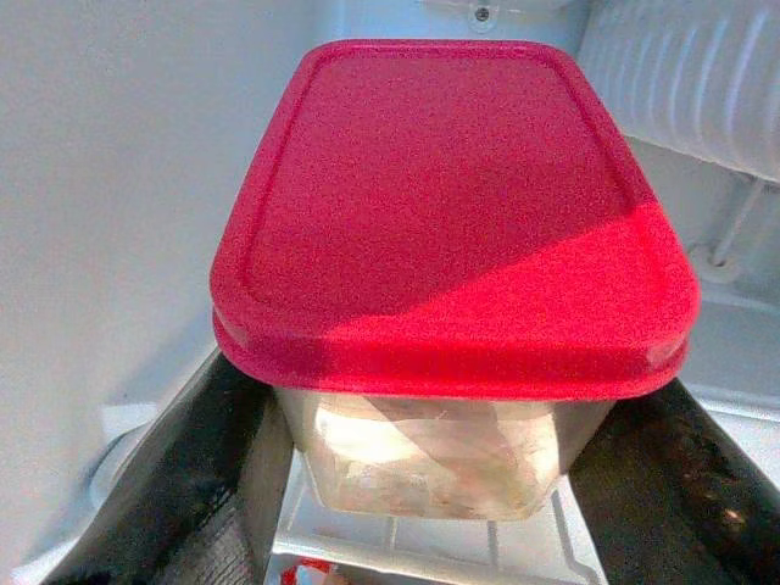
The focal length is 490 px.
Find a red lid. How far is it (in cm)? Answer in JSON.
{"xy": [447, 230], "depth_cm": 6.7}
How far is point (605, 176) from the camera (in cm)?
7.5
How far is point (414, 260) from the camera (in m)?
0.063
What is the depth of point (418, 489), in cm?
8.6
